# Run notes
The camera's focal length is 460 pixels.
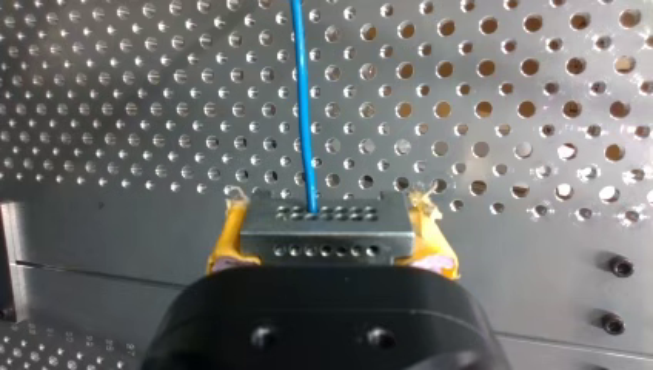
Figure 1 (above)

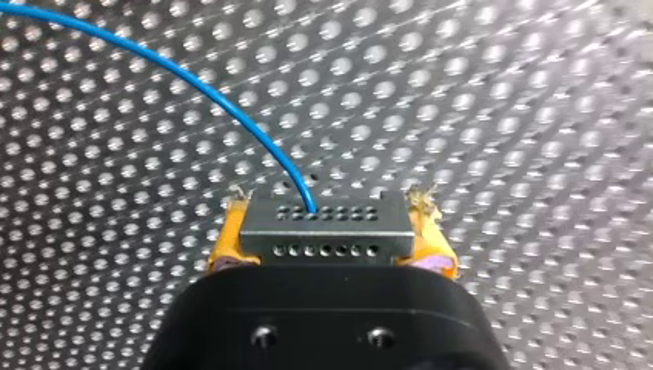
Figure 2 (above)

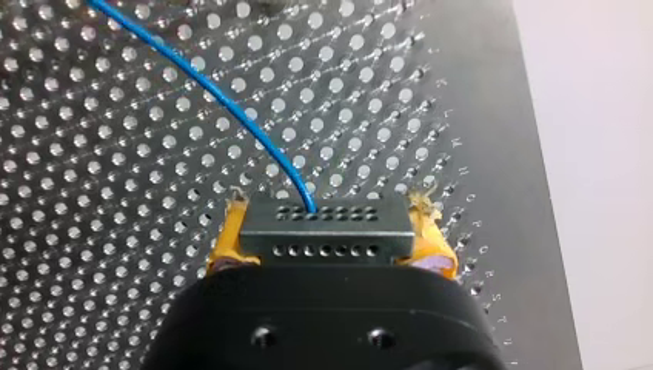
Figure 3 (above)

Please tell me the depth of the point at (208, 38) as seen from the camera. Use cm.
29.6 cm
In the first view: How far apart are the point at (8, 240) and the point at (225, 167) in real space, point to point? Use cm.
20.5 cm
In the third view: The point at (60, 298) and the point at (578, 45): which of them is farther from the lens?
The point at (60, 298)
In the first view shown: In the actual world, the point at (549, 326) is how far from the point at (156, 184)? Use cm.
25.4 cm
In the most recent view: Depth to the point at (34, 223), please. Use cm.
34.8 cm
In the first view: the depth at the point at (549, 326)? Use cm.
24.4 cm
